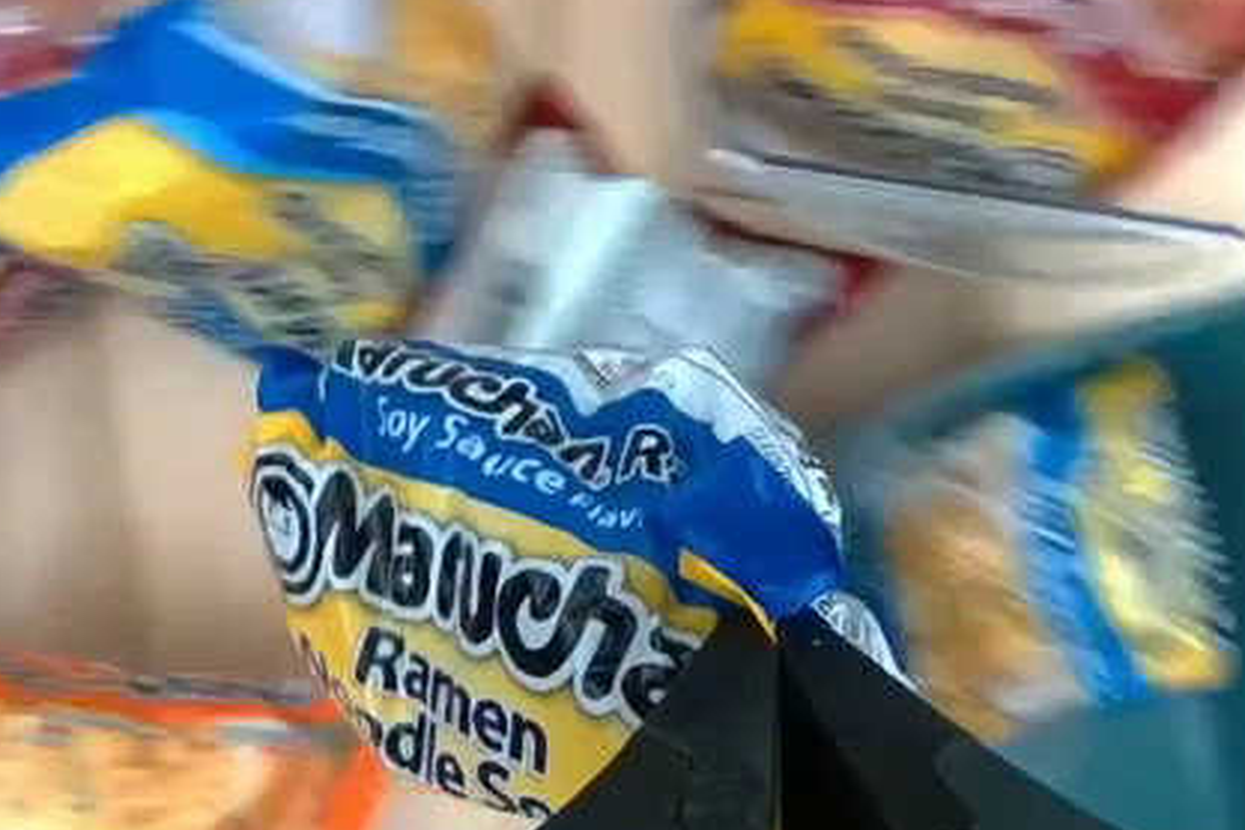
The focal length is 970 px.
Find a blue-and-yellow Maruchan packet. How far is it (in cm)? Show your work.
Position in the image: (231, 186)
Endpoints: (129, 290), (238, 24)
Size in pixels = √((238 - 129)² + (290 - 24)²) = 287 px
Actual size ≈ 5.1 cm
Depth = focal length · actual size / size in pixels = 970 · 5.1 / 287 = 17.2 cm
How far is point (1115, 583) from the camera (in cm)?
28.8
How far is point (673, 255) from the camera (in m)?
0.24
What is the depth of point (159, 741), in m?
0.22
